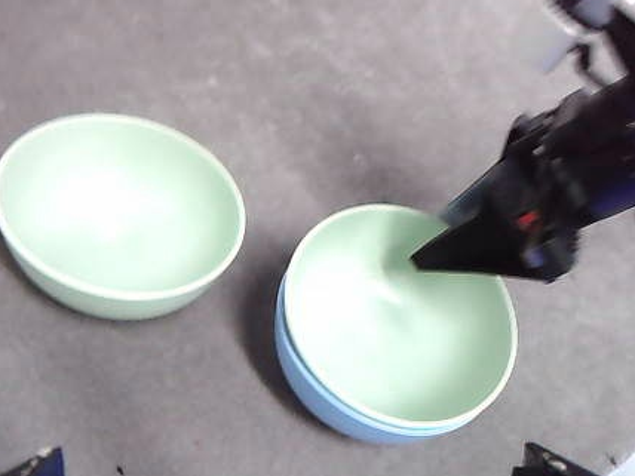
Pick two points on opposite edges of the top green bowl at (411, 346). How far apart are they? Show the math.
Physical size ≈ 13.7 cm
Edge pixels: (311, 231), (485, 405)
Size in pixels = √((485 - 311)² + (405 - 231)²) = 246 px
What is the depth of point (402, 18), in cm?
71.0
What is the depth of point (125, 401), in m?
0.373
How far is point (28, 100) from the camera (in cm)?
47.6
